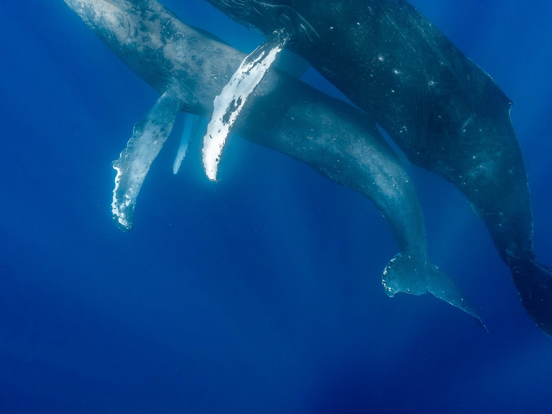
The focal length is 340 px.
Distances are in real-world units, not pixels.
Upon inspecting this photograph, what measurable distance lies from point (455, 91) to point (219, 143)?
129 inches

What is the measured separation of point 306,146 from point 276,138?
53 cm

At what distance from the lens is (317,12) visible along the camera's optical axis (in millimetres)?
4451

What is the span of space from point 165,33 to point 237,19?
4.32 feet

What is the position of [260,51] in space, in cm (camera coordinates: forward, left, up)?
(484, 21, 221)

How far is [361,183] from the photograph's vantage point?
226 inches

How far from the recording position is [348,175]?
5775 mm

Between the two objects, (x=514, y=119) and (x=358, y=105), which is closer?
(x=358, y=105)

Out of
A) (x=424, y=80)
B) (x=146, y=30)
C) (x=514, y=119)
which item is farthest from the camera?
(x=514, y=119)

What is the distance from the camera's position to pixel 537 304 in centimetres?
540

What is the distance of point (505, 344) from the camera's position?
31.2 feet

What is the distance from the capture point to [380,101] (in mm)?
4867

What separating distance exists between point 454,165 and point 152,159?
4942 millimetres

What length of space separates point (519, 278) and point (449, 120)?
3185 millimetres

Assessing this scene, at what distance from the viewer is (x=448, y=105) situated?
176 inches

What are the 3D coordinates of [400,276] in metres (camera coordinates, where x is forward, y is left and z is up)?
(5.44, -2.06, -1.15)

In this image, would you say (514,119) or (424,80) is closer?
(424,80)

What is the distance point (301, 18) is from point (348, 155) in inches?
85.1

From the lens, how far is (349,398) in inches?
458

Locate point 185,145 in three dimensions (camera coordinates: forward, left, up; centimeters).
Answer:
(805, 207, 142)

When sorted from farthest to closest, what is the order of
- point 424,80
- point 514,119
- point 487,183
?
1. point 514,119
2. point 487,183
3. point 424,80

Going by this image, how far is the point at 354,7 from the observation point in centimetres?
429

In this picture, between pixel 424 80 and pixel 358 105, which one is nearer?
pixel 424 80
